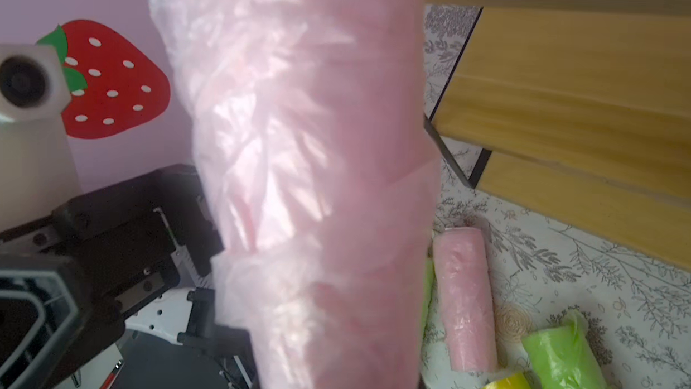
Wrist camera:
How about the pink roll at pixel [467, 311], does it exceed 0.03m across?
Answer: yep
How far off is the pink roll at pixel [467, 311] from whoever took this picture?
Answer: It's 403mm away.
